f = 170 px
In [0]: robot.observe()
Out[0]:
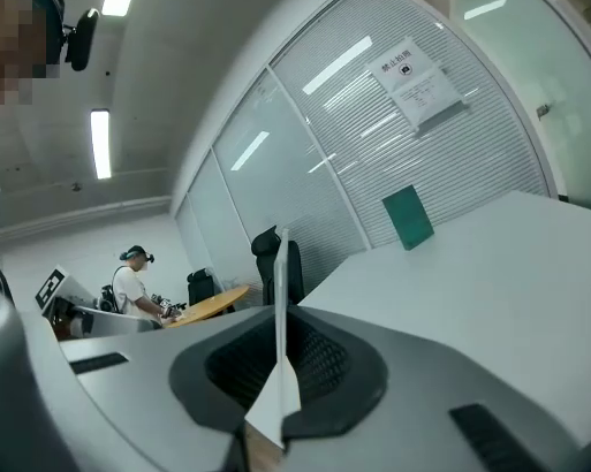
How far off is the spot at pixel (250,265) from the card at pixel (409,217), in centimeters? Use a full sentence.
In the real scene, the card at pixel (409,217) and the spot at pixel (250,265) are separated by 163.8 centimetres, point to point.
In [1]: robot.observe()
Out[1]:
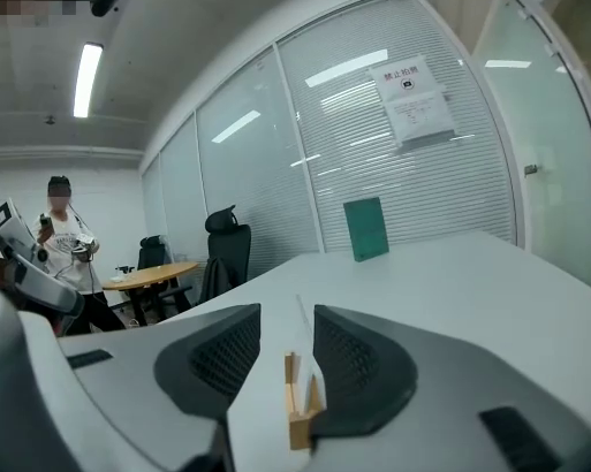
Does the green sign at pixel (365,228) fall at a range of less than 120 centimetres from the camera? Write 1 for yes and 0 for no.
1
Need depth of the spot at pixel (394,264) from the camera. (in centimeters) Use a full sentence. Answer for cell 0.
From where the picture was taken, the spot at pixel (394,264) is about 66.2 centimetres away.
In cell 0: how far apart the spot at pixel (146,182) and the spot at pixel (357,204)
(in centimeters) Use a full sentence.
The straight-line distance between the spot at pixel (146,182) and the spot at pixel (357,204) is 425.5 centimetres.
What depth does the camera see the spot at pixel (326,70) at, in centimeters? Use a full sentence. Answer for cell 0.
Measured from the camera, the spot at pixel (326,70) is 86.0 centimetres away.
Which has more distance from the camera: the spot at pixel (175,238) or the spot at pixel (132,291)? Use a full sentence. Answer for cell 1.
When the spot at pixel (132,291) and the spot at pixel (175,238) are compared by camera distance, the farther is the spot at pixel (175,238).
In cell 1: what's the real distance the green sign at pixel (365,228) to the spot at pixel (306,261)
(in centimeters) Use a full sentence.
The distance of the green sign at pixel (365,228) from the spot at pixel (306,261) is about 38.1 centimetres.
